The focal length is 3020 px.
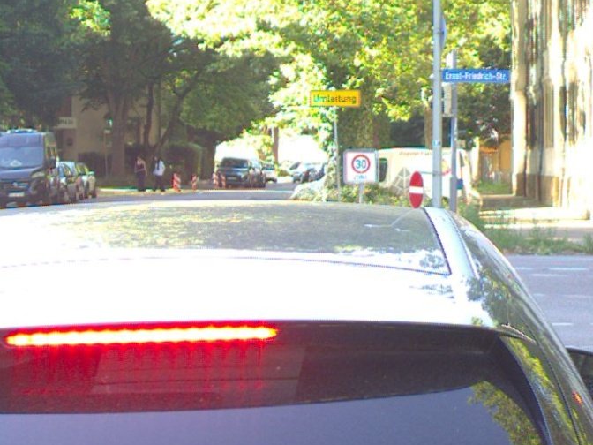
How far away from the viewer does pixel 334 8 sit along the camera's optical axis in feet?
225

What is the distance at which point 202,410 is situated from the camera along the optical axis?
4.12 metres

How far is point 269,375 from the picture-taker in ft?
13.3

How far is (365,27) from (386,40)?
586mm

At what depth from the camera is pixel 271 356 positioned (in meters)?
4.12

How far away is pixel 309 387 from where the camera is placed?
402cm

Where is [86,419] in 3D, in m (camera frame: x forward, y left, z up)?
(4.11, 0.28, -0.27)

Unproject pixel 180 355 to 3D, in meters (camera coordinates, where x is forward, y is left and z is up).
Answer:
(4.01, 0.15, -0.18)

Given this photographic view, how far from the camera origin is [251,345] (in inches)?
160

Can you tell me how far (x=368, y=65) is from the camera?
67.5 meters

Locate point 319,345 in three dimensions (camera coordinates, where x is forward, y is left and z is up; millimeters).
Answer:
(4098, -32, -166)

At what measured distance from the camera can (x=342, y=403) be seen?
13.5 feet

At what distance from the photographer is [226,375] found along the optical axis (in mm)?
4103
